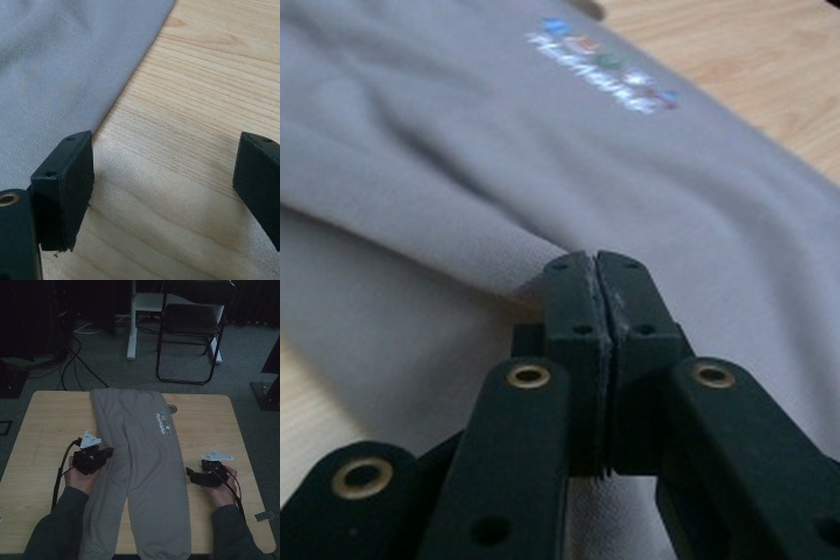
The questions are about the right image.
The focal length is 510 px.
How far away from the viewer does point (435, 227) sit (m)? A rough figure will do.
0.18 m
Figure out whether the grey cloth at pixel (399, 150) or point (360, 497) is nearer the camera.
Point (360, 497)
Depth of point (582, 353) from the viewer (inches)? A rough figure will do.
3 in
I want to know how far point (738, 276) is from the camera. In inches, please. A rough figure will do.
9 in
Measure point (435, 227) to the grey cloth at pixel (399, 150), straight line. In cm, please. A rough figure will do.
8 cm
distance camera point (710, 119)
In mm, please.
308 mm
